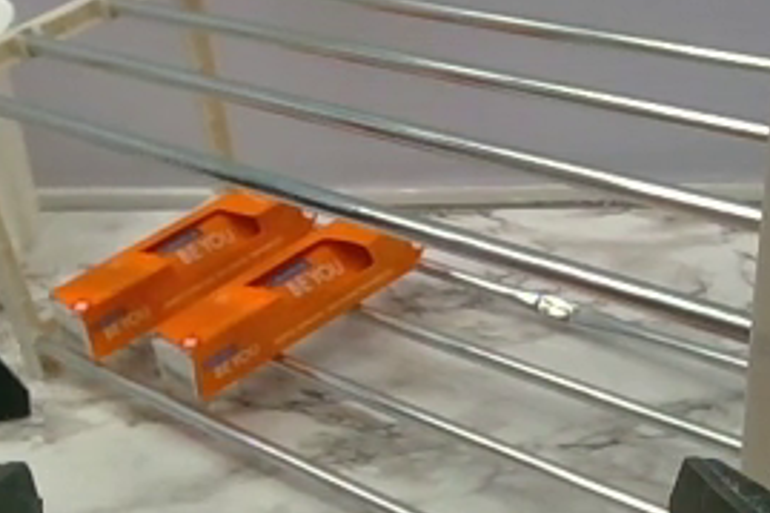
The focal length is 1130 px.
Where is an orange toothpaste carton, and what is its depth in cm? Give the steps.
Pixel: (333, 267)
Opposite edges: (260, 264), (305, 334)
Apparent size = √((305 - 260)² + (334 - 264)²) = 83 px
Actual size ≈ 4.7 cm
Depth = focal length × actual size / apparent size = 1130 × 4.7 / 83 = 64.0 cm
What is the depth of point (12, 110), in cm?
54.2
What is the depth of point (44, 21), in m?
0.604
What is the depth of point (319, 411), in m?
0.625
